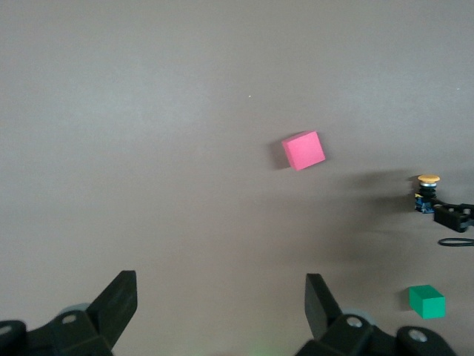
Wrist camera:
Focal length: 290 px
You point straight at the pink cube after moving 133 millimetres to the right and 90 millimetres up.
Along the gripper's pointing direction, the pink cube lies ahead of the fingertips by 394 millimetres.
